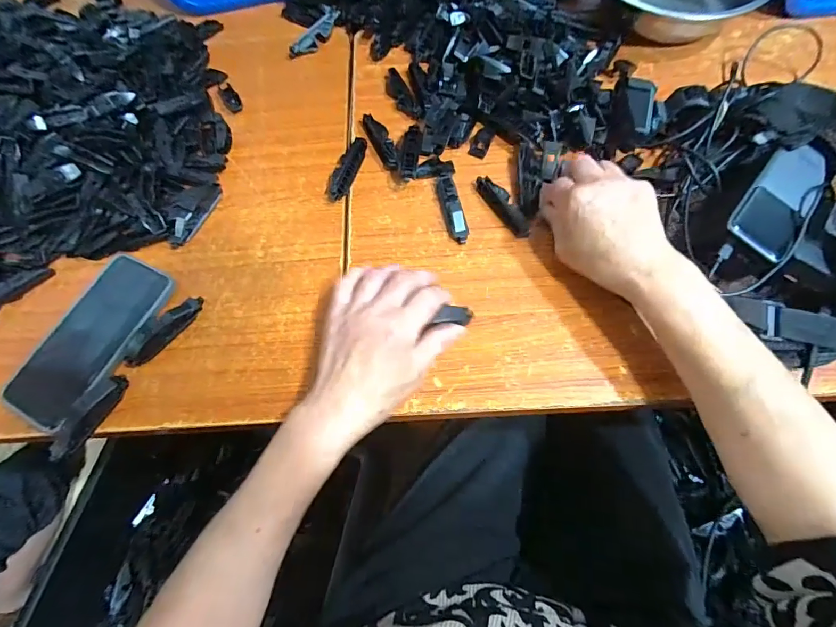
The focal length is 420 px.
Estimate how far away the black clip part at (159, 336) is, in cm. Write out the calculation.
Endpoints: (126, 365), (201, 297)
Actual size ≈ 9.2 cm
Size in pixels = √((201 − 126)² + (365 − 297)²) = 101 px
Depth = focal length × actual size / size in pixels = 420 × 9.2 / 101 = 38.3 cm
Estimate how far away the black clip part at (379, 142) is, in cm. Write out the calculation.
Endpoints: (364, 114), (396, 170)
Actual size ≈ 7.0 cm
Size in pixels = √((396 − 364)² + (170 − 114)²) = 64 px
Depth = focal length × actual size / size in pixels = 420 × 7.0 / 64 = 45.9 cm
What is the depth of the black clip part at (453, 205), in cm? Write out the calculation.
Endpoints: (440, 175), (462, 244)
Actual size ≈ 7.2 cm
Size in pixels = √((462 − 440)² + (244 − 175)²) = 72 px
Depth = focal length × actual size / size in pixels = 420 × 7.2 / 72 = 42.0 cm
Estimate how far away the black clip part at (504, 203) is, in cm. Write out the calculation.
Endpoints: (478, 176), (528, 235)
Actual size ≈ 7.6 cm
Size in pixels = √((528 − 478)² + (235 − 176)²) = 77 px
Depth = focal length × actual size / size in pixels = 420 × 7.6 / 77 = 41.5 cm
